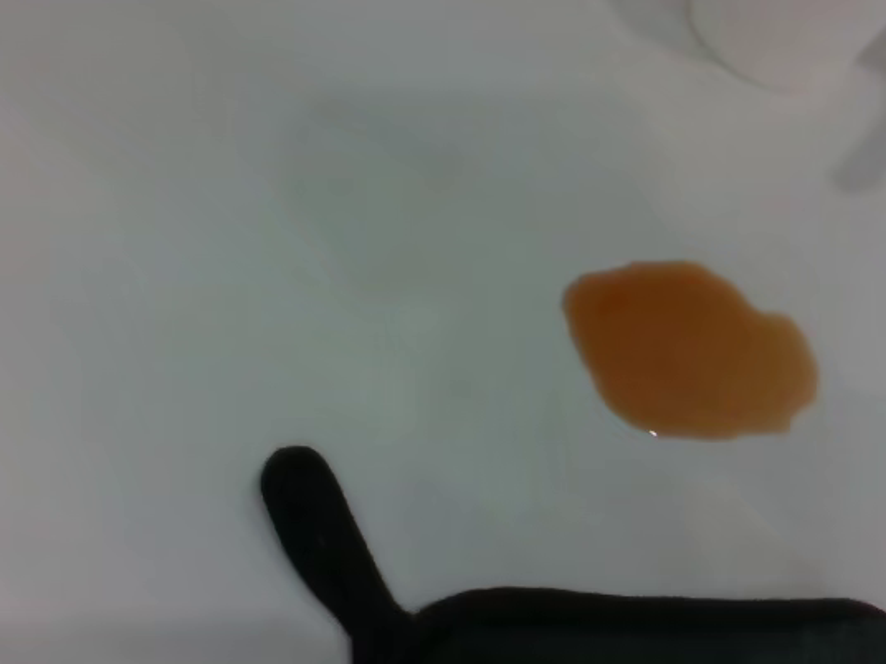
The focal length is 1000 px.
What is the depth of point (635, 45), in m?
0.294
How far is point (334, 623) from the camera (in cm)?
21.0
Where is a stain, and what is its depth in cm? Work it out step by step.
Location: (681, 355)
Endpoints: (579, 350), (810, 350)
Span in pixels = 810 - 579 = 231 px
Real span: about 6.0 cm
Distance = focal length * real span / span in pixels = 1000 * 6.0 / 231 = 26.0 cm
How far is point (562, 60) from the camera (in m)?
0.288
